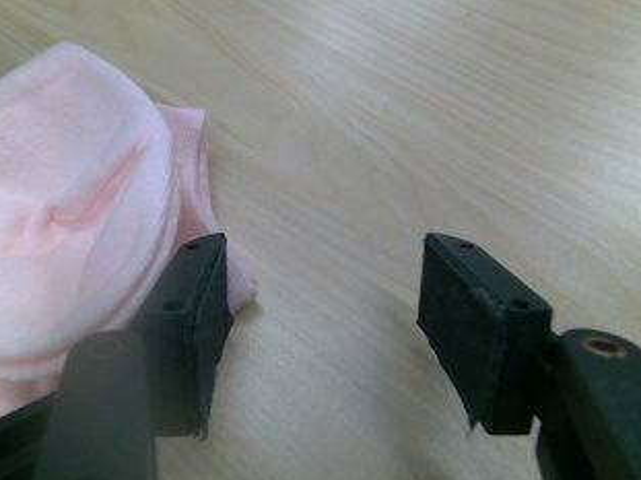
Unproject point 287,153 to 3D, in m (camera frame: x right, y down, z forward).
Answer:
(-0.011, -0.029, 0.148)

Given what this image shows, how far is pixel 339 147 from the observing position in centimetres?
15.1

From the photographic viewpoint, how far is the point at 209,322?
3.00 inches

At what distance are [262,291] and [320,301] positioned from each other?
0.016m

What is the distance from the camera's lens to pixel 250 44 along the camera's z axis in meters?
0.177

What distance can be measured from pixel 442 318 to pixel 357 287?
0.122ft

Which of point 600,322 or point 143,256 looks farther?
point 600,322

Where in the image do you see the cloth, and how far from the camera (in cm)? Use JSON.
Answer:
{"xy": [25, 219], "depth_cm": 11.0}

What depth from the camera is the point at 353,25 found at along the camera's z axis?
18.7cm

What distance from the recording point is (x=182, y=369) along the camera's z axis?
6.7cm

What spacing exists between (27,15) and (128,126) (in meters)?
0.125

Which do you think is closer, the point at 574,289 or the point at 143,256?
the point at 143,256

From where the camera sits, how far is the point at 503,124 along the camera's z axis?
162mm

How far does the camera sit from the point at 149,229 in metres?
0.085

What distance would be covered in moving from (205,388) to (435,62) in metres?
0.154

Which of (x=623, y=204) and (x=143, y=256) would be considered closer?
(x=143, y=256)

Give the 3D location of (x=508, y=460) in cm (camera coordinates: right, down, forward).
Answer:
(4.2, 5.0, 10.5)

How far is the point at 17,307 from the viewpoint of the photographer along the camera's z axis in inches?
3.54
